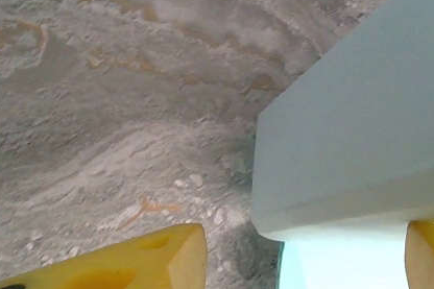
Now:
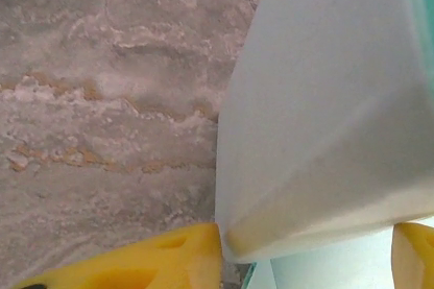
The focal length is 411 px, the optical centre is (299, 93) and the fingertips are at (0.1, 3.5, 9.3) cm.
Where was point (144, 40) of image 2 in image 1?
out of view
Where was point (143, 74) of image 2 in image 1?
[189, 5]
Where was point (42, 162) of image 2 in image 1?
[110, 64]
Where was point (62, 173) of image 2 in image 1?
[124, 75]
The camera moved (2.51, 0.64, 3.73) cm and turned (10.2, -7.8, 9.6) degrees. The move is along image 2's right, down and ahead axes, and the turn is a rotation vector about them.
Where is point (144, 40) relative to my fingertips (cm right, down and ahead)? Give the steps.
In image 1: out of view, so can't triangulate
Estimated depth ≈ 12.8 cm
Right of the camera = (x - centre x) × depth / focal length = (144 - 299) × 12.8 / 411 = -4.8 cm
Down from the camera = (y - centre y) × depth / focal length = (40 - 93) × 12.8 / 411 = -1.7 cm
Offset = (right, down, depth) - fingertips = (-4.8, -1.7, 12.8) - (0.1, 3.5, 9.3) = (-4.9, -5.2, 3.5) cm
Between the fingers? no
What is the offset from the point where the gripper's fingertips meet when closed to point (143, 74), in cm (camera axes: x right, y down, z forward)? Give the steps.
In image 1: (189, 5)
Lens distortion: small
Corrected for the turn = (189, 5) rotated by (-10.2, 7.8, -9.6) degrees = (242, 95)
Parallax in x = 242 - 143 = 99 px
Pixels from centre = 242 - 299 = -57 px
Depth = (focal length × move right - pixels from centre × move ahead) / parallax = (411 × 2.51 - (-57) × 3.73) / 99 = (1031.61 - (-212.61)) / 99 = 1244.22 / 99 = 12.6 cm
Right of the camera = (x - centre x) × depth / focal length = (143 - 299) × 12.6 / 411 = -4.8 cm
Down from the camera = (y - centre y) × depth / focal length = (74 - 93) × 12.6 / 411 = -0.6 cm
Offset = (right, down, depth) - fingertips = (-4.8, -0.6, 12.6) - (0.1, 3.5, 9.3) = (-4.9, -4.1, 3.3) cm
Between the fingers? no
